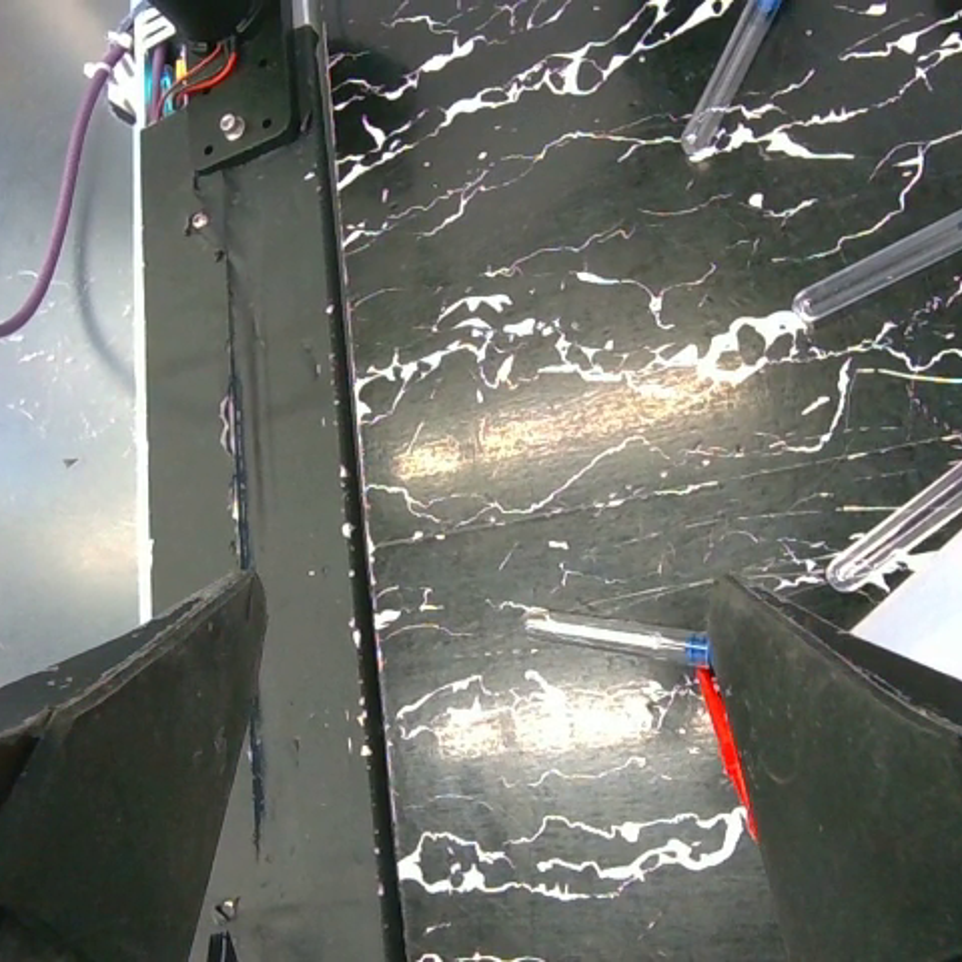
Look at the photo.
> Panning which way, left or right, would carry the blue-capped tube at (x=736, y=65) out of view before it ever reaches the centre?
(1) right
(2) left
(2) left
> Relative to the blue-capped tube, does the gripper go away from or toward it when sliding slightly right in the camera's view?
(1) away from
(2) toward
(2) toward
